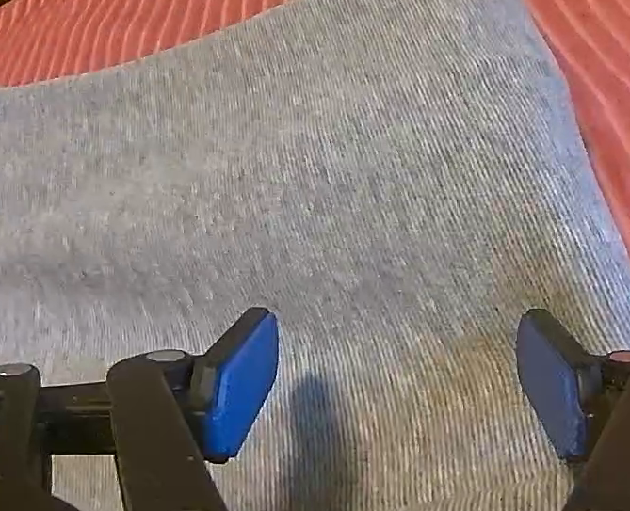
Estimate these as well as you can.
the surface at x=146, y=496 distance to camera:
0.068 meters
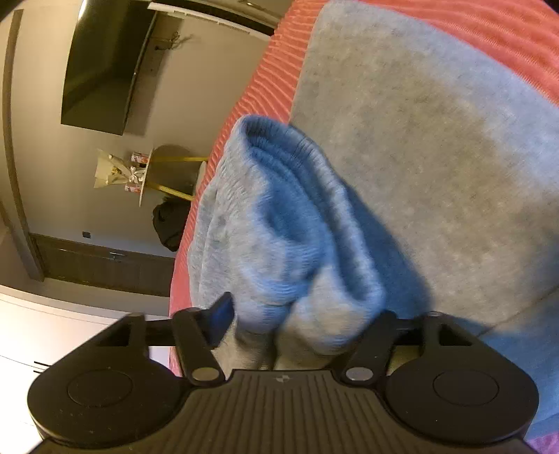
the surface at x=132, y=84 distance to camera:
1.325 meters
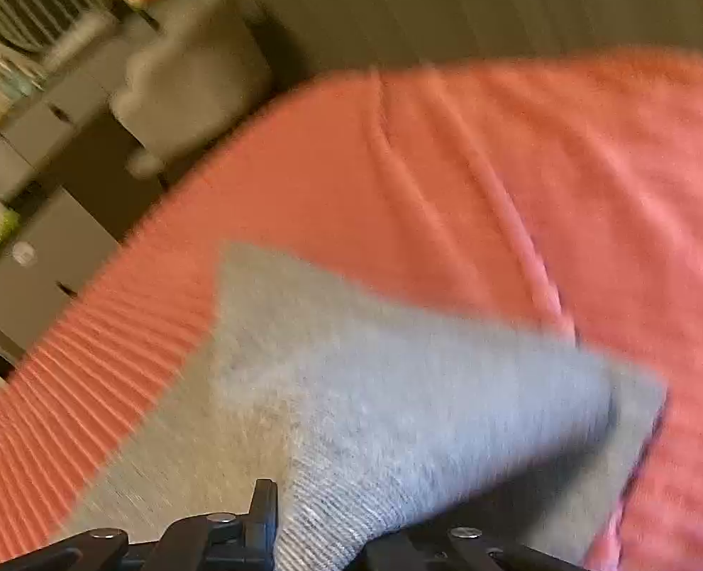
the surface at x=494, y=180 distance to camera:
0.283 meters
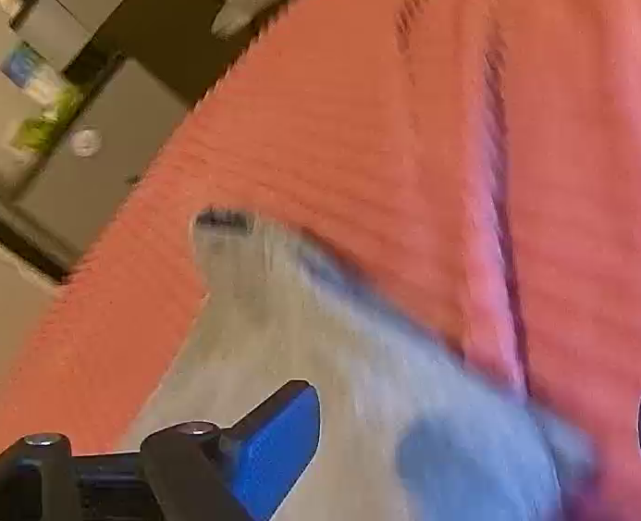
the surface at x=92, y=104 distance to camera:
1.418 meters
